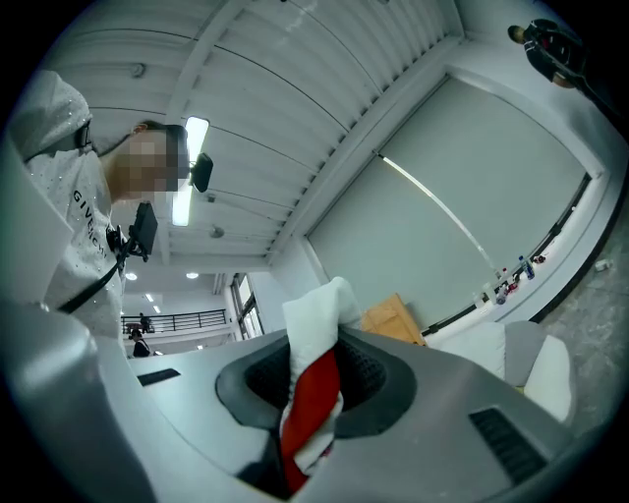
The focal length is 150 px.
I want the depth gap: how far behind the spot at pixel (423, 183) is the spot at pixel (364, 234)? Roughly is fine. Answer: The depth of the spot at pixel (364, 234) exceeds that of the spot at pixel (423, 183) by 57 cm.
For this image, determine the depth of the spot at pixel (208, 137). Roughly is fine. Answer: In this image, the depth of the spot at pixel (208, 137) is roughly 115 cm.
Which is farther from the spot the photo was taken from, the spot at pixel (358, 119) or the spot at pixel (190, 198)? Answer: Comparing the spot at pixel (358, 119) with the spot at pixel (190, 198), the object at greater depth is the spot at pixel (358, 119).
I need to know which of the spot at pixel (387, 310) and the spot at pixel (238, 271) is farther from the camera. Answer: Ranking the spot at pixel (387, 310) and the spot at pixel (238, 271) by depth, the farther comes out as the spot at pixel (238, 271).
